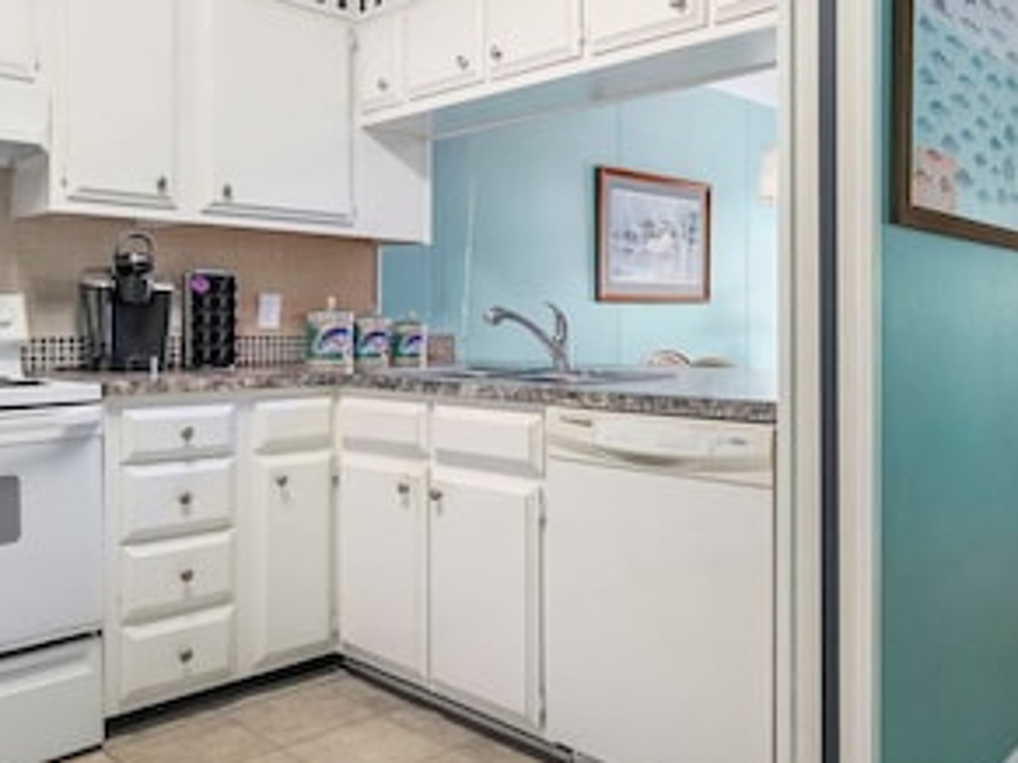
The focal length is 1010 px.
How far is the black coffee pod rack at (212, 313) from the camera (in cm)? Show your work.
Edge pixels: (211, 269), (211, 368)
Actual size: about 30.9 cm
Size in the image = 368 - 269 = 99 px
Distance from the camera = focal length * actual size / size in the image = 1010 * 30.9 / 99 = 315.2 cm
